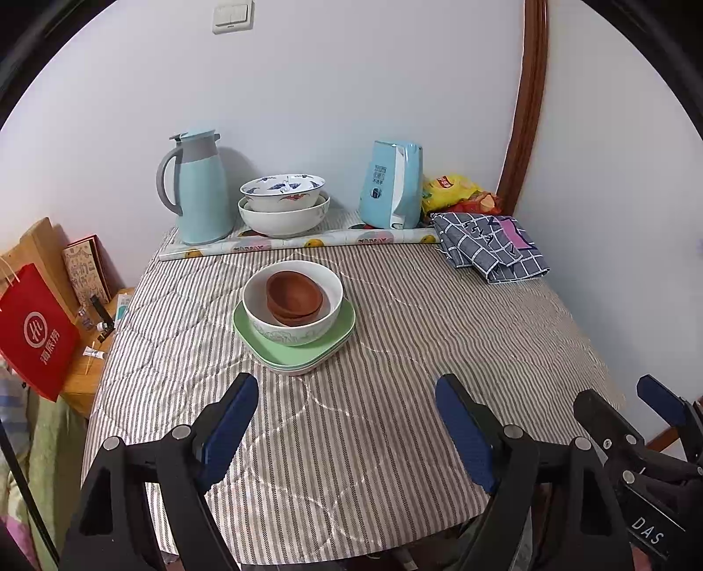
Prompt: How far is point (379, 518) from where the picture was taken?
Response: 20.5 cm.

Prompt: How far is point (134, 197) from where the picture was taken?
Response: 50.3 cm.

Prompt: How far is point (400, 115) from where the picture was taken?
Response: 54.0 cm.

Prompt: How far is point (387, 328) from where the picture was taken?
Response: 39.0 cm.

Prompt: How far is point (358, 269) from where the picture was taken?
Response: 48.7 cm.

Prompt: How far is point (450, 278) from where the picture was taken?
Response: 49.3 cm.

